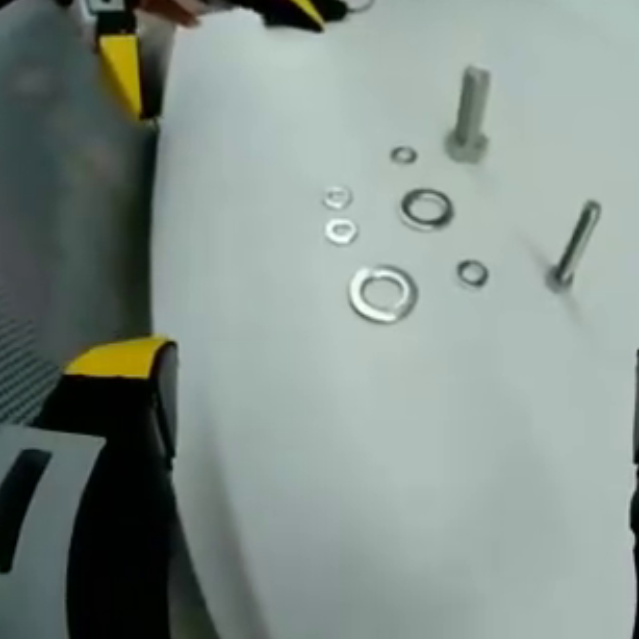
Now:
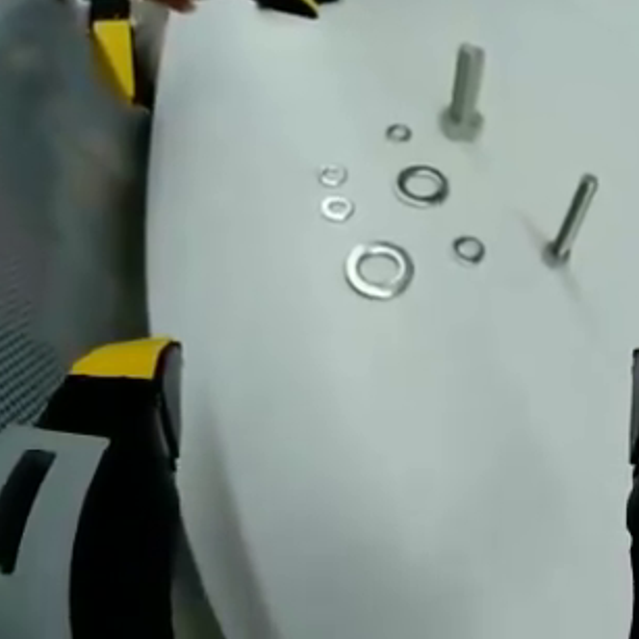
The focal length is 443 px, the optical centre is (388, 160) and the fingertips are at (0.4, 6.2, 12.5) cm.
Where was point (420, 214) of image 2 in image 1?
[424, 237]
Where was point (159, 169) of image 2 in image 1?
[164, 186]
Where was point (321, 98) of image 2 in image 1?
[326, 119]
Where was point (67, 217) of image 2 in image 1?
[72, 235]
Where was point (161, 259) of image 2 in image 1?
[165, 277]
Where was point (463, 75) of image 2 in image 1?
[468, 98]
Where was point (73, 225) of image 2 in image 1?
[78, 244]
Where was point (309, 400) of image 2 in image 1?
[311, 418]
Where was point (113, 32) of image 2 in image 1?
[119, 47]
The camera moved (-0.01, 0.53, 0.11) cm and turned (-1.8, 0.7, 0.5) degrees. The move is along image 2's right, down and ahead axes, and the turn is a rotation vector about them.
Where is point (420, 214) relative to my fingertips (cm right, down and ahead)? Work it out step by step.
Match in image 1: (424, 237)
Lens distortion: small
Without the rotation = (424, 237) rotated by (1.8, -0.7, -0.5) degrees = (419, 222)
Disparity in y = 222 − 214 = 8 px, too small to triangulate
Estimated depth ≈ 26.4 cm
Right of the camera = (x − centre x) × depth ÷ focal length = (420 − 388) × 26.4 ÷ 443 = 1.9 cm
Down from the camera = (y − centre y) × depth ÷ focal length = (214 − 160) × 26.4 ÷ 443 = 3.2 cm
Offset = (right, down, depth) − fingertips = (1.9, 3.2, 26.4) − (0.4, 6.2, 12.5) = (1.5, -3.0, 13.9) cm
Is that point where the fingertips would close? no
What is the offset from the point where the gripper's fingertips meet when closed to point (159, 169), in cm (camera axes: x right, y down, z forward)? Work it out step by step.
Match in image 1: (164, 186)
Lens distortion: too large to triangulate
Estimated depth ≈ 28.8 cm
Right of the camera ≈ -16.5 cm
Down from the camera ≈ 0.7 cm
Offset = (right, down, depth) − fingertips = (-16.5, 0.7, 28.8) − (0.4, 6.2, 12.5) = (-16.9, -5.5, 16.3) cm
Is that point where the fingertips would close? no
